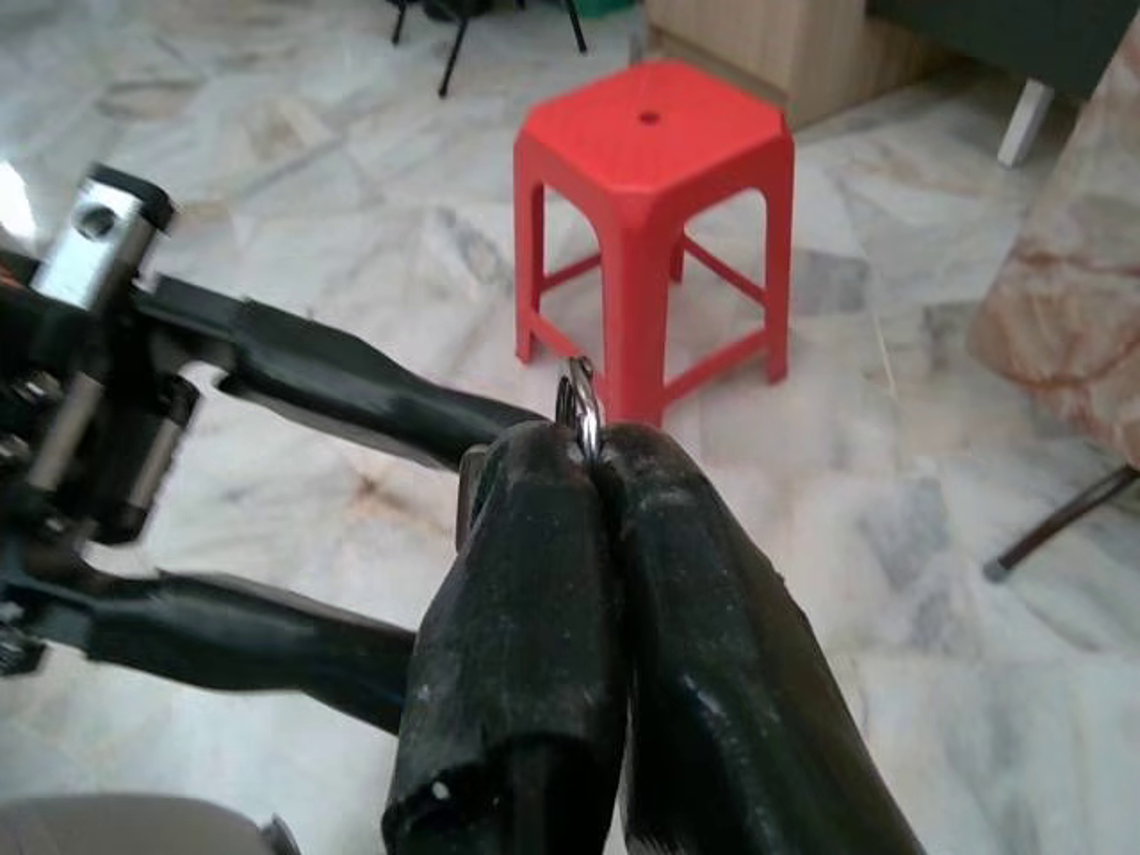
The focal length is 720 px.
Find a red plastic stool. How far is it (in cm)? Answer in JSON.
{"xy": [659, 141], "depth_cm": 82.5}
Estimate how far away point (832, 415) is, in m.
1.057
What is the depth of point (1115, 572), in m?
0.882
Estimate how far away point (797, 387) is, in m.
1.098
